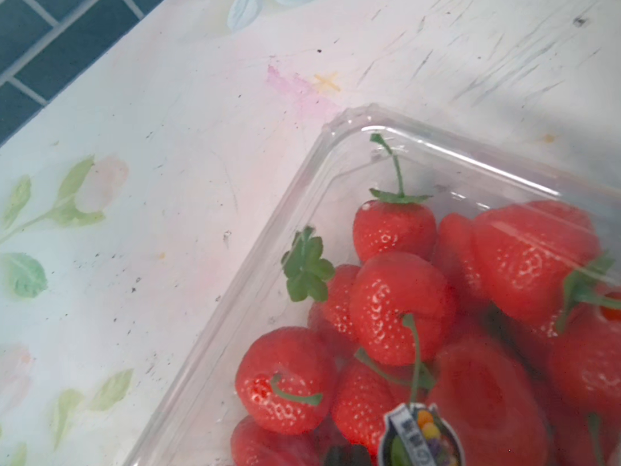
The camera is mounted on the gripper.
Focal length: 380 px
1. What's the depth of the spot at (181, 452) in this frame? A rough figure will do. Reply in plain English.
In this image, the depth of the spot at (181, 452) is roughly 8 inches.
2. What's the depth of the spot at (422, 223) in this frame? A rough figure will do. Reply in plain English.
In this image, the depth of the spot at (422, 223) is roughly 6 inches.
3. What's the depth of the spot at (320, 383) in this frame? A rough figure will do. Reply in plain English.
In this image, the depth of the spot at (320, 383) is roughly 6 inches.
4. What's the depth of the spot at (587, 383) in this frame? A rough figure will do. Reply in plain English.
In this image, the depth of the spot at (587, 383) is roughly 4 inches.
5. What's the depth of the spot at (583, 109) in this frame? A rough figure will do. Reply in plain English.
In this image, the depth of the spot at (583, 109) is roughly 8 inches.
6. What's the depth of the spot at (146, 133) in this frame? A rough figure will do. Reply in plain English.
In this image, the depth of the spot at (146, 133) is roughly 12 inches.
